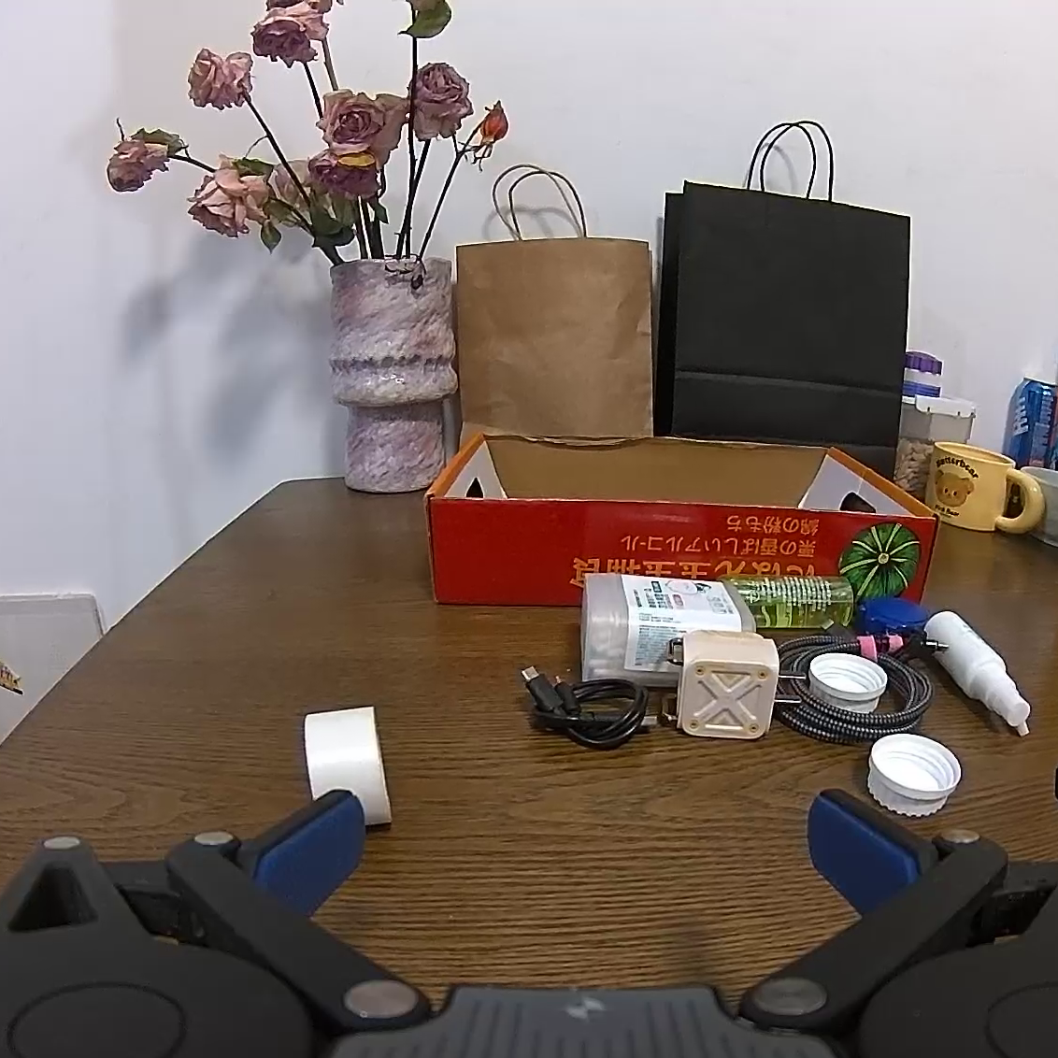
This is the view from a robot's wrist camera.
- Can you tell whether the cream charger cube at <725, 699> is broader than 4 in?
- no
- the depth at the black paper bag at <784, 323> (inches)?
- Around 25.3 in.
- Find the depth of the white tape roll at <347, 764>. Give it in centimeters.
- Close to 22.7 cm.
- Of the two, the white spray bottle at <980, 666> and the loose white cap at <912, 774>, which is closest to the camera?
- The loose white cap is in front.
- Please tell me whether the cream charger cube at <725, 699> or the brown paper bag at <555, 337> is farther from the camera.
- That's the brown paper bag.
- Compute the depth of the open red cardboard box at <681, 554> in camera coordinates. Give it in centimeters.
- It's roughly 42.4 cm from the lens.
